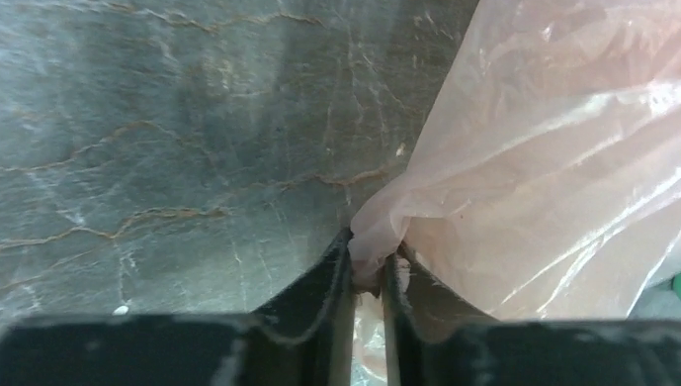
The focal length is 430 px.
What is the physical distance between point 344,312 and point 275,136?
61 millimetres

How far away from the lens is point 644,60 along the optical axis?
0.497 feet

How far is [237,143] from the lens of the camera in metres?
0.130

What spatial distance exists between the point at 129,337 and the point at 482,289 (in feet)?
0.512

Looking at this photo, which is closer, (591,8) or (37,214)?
(37,214)

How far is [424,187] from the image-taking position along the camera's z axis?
14.9 cm

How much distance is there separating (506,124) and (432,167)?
32 millimetres

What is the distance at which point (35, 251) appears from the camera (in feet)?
0.380

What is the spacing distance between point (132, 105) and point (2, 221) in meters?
0.041

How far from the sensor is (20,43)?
0.097m

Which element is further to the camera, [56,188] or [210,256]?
[210,256]

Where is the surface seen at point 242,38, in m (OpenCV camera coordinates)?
(-0.027, -0.042, 0.118)

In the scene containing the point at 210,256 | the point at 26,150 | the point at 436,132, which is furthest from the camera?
the point at 436,132

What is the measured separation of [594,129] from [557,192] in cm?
2.7

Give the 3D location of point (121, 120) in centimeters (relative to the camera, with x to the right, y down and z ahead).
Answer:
(-5.6, -1.9, 11.2)

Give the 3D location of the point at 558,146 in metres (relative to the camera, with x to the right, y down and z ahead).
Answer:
(0.082, -0.017, 0.153)

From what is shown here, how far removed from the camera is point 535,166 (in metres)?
0.156

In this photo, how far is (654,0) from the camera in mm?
147

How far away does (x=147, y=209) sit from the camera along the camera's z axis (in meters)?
0.125

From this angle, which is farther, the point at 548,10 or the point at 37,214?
the point at 548,10

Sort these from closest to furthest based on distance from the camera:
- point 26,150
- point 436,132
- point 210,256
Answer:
point 26,150
point 210,256
point 436,132

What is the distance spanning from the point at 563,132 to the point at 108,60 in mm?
146

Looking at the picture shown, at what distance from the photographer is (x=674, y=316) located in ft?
1.462
